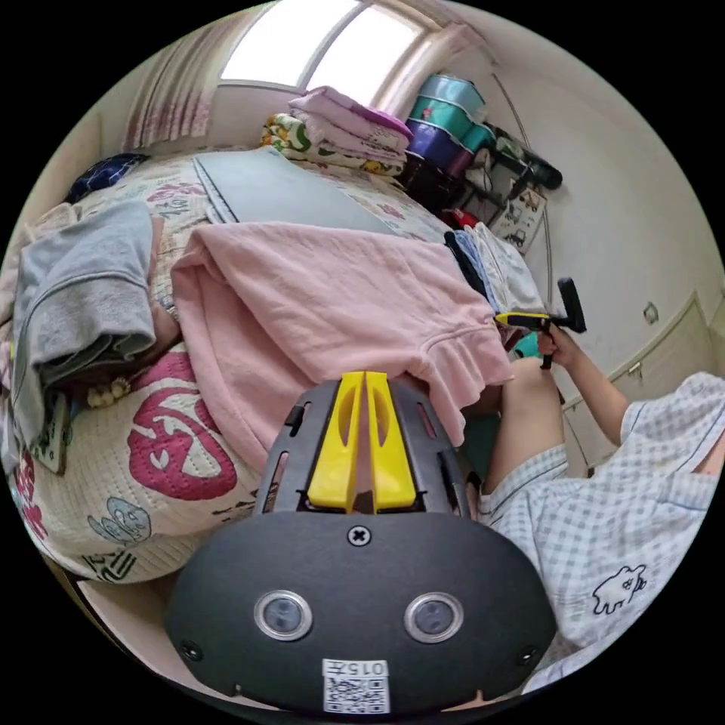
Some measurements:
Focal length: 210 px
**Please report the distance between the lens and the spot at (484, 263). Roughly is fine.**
0.74 m.

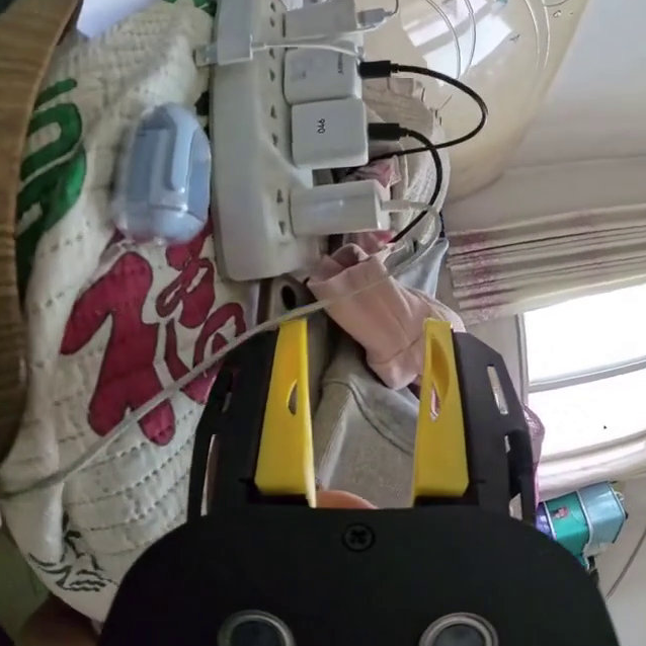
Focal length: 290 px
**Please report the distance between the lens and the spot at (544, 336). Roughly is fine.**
2.21 m.

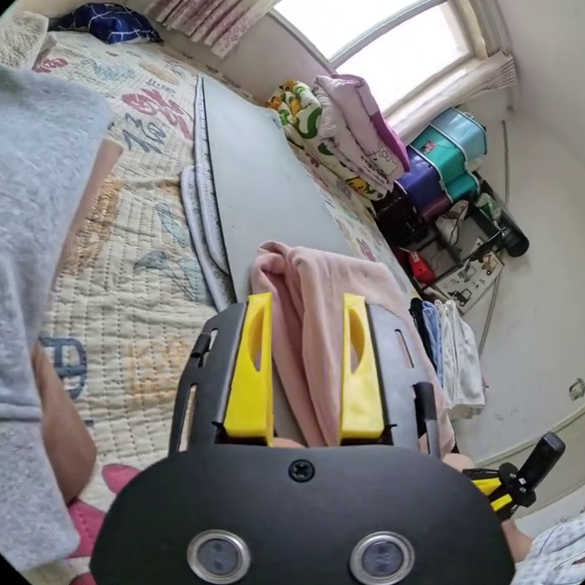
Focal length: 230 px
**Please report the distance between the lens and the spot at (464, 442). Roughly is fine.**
1.92 m.

